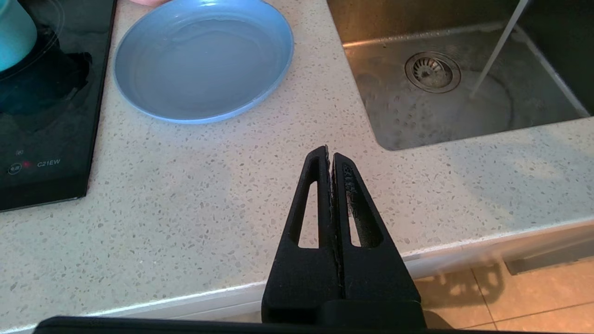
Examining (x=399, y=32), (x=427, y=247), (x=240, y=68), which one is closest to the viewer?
(x=427, y=247)

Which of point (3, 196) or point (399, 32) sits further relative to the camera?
point (399, 32)

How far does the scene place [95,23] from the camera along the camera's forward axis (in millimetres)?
393

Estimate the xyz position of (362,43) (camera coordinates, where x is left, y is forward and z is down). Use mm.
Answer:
(-141, 652, -279)

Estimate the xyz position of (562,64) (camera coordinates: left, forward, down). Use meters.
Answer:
(-0.518, 0.581, -0.209)

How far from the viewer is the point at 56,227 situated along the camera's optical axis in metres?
0.27

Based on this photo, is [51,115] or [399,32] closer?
[51,115]

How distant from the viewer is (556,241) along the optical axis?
0.31 meters

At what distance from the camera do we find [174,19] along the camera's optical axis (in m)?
0.39

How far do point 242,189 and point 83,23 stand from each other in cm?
33.5

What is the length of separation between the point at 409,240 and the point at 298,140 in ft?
0.46

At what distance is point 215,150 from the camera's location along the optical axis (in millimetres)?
302

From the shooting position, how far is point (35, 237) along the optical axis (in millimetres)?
269

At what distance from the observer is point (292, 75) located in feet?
1.13

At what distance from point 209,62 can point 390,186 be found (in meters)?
0.26

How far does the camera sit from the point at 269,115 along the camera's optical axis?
0.32 m

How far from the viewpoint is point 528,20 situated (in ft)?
2.08

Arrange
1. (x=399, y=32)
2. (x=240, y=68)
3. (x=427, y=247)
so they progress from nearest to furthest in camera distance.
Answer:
(x=427, y=247) < (x=240, y=68) < (x=399, y=32)

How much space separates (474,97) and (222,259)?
0.56 meters

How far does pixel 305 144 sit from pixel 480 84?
18.98 inches

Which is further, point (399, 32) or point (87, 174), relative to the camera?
point (399, 32)

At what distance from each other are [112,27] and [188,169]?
25.2 centimetres

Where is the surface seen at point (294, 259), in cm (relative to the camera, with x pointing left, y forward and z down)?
(0.1, 8.4, 2.5)
